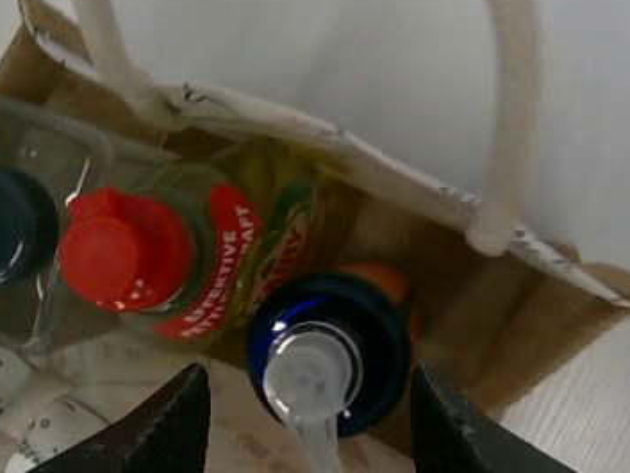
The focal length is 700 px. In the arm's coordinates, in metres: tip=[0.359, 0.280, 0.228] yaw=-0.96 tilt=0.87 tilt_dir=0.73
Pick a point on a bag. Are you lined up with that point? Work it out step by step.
Bag: pixel (509, 304)
Going straight down, the gripper lands at: (331, 351)
Offset right in the picture ≈ 0.069 m
Offset up in the picture ≈ 0.006 m
Picture right, in the arm's axes = (cos(yaw), sin(yaw)) = (cos(-0.96), sin(-0.96)) = (0.574, -0.819)
Picture up, in the arm's axes = (-sin(yaw), cos(yaw)) = (0.819, 0.574)
Move = offset right × picture right + offset up × picture up = 0.069 × (0.574, -0.819) + 0.006 × (0.819, 0.574) = (0.045, -0.053) m
Target = tip + move = (0.359, 0.280) + (0.045, -0.053) = (0.404, 0.227) m
Length of the move = √(0.045² + (-0.053)²) = 0.070 m
Lined up (within 0.02 m)? 0.070 ≥ 0.02, so no
